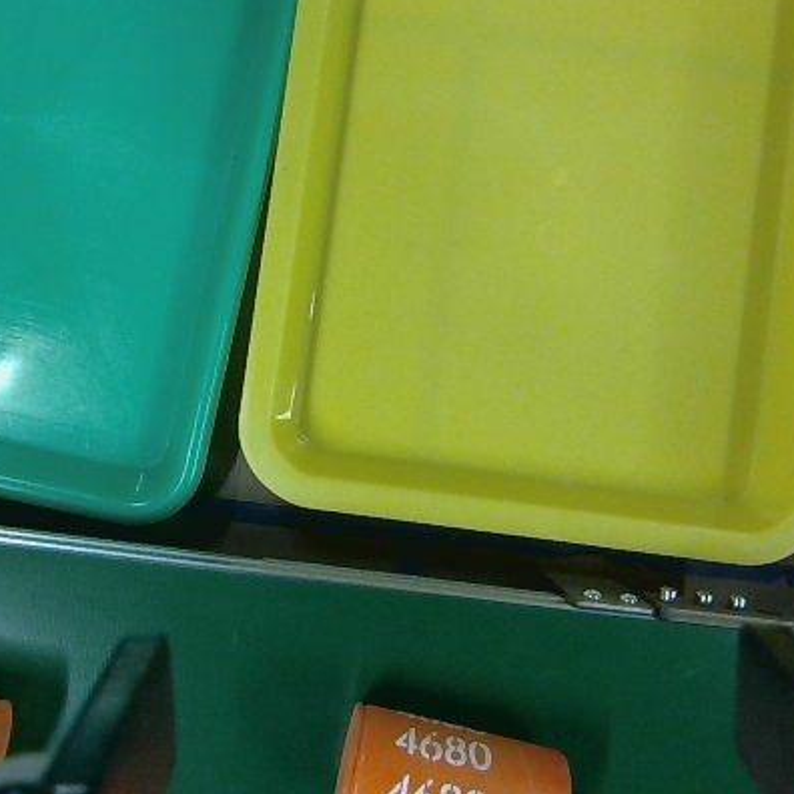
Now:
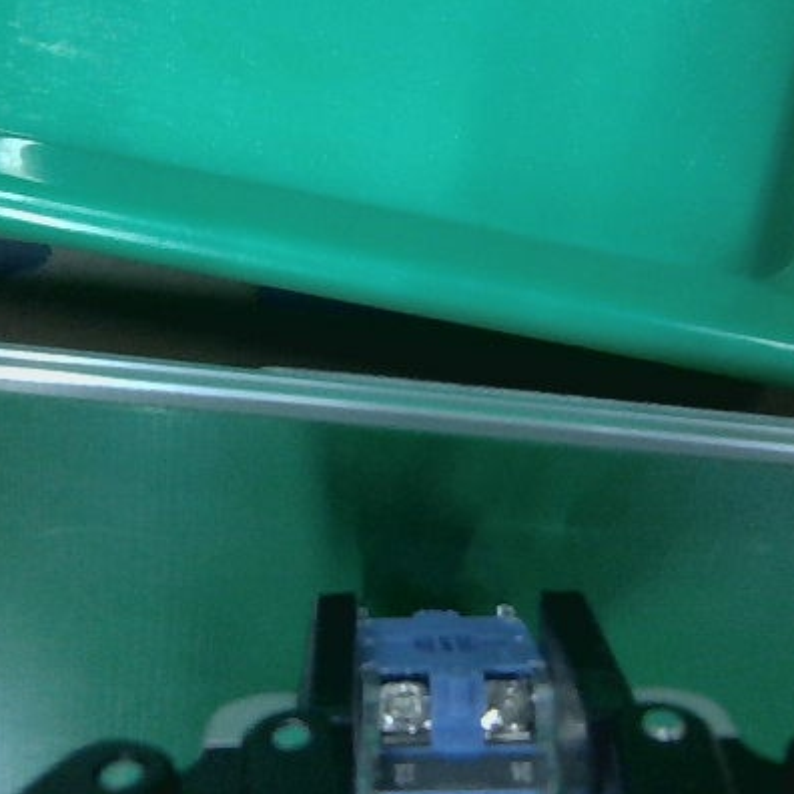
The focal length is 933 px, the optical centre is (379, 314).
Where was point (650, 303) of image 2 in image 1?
[60, 479]
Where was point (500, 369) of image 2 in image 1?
[4, 515]
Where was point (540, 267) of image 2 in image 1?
[11, 460]
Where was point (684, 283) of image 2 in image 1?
[92, 470]
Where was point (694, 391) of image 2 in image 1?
[111, 529]
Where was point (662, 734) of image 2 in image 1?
on the gripper
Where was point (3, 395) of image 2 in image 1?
out of view
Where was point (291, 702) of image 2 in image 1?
on the gripper
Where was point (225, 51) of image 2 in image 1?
out of view
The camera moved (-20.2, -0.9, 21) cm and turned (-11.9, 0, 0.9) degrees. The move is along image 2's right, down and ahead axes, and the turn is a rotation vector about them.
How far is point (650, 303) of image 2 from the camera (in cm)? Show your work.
In image 1: (60, 479)
Lens distortion: small
With the camera's turn undone = (60, 479) rotated by (11.9, 0, -0.9) degrees = (66, 288)
Parallax in x = 66 - 650 = -584 px
Pixels from centre = 66 - 379 = -313 px
Depth = (focal length * move right - pixels from centre * move ahead) / parallax = (933 * (-20.2) - (-313) * 21) / (-584) = (-18846.6 - (-6573)) / (-584) = -12273.6 / (-584) = 21.0 cm
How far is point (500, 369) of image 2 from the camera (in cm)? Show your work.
In image 1: (4, 515)
Lens distortion: small
With the camera's turn undone = (4, 515) rotated by (11.9, 0, -0.9) degrees = (14, 324)
Parallax in x = 14 - 500 = -486 px
Pixels from centre = 14 - 379 = -365 px
Depth = (focal length * move right - pixels from centre * move ahead) / parallax = (933 * (-20.2) - (-365) * 21) / (-486) = (-18846.6 - (-7665)) / (-486) = -11181.6 / (-486) = 23.0 cm
